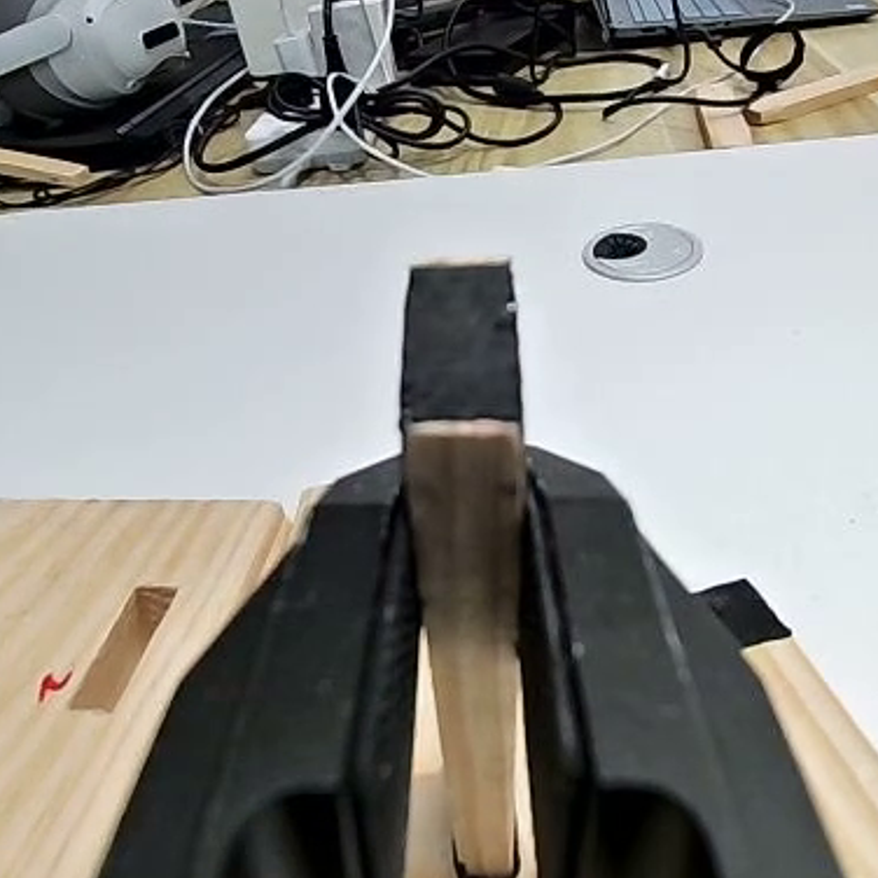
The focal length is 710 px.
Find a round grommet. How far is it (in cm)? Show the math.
Location: (638, 253)
Opposite edges: (584, 258), (700, 247)
Size in the image = sqrt((700 - 584)^2 + (258 - 247)^2) = 117 px
Physical size: about 5.7 cm
Distance = focal length * physical size / size in the image = 710 * 5.7 / 117 = 34.6 cm
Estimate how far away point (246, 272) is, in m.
0.394
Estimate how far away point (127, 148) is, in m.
0.585
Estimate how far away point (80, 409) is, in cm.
31.3
